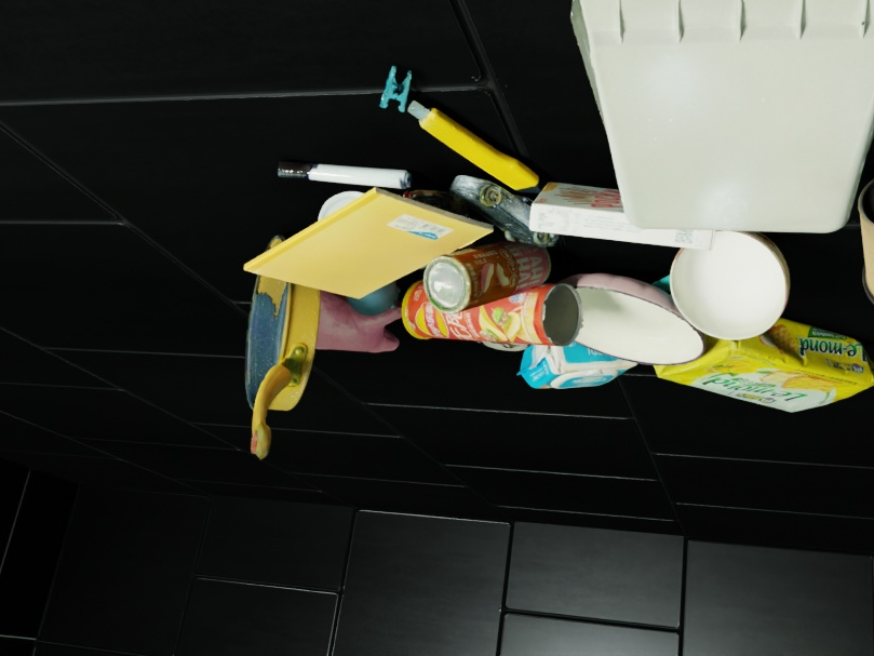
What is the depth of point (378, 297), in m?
1.044
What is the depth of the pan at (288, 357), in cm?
103.4
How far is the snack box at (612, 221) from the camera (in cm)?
87.4
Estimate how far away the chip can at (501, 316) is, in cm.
111.8
